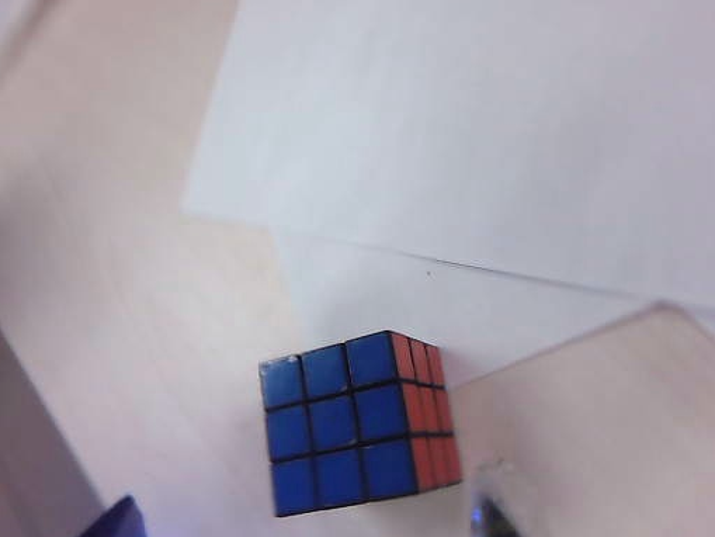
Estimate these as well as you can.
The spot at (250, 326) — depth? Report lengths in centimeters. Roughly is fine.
Relative to the camera, the spot at (250, 326) sits at a depth of 33 cm.
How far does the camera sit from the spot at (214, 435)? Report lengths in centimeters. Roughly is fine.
The camera sees the spot at (214, 435) at a depth of 33 cm.
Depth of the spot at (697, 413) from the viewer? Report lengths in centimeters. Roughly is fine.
In camera coordinates, the spot at (697, 413) has a depth of 24 cm.
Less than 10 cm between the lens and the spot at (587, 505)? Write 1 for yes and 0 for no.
0
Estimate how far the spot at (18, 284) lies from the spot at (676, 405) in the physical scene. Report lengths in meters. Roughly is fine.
The spot at (676, 405) and the spot at (18, 284) sit about 0.38 m from each other.
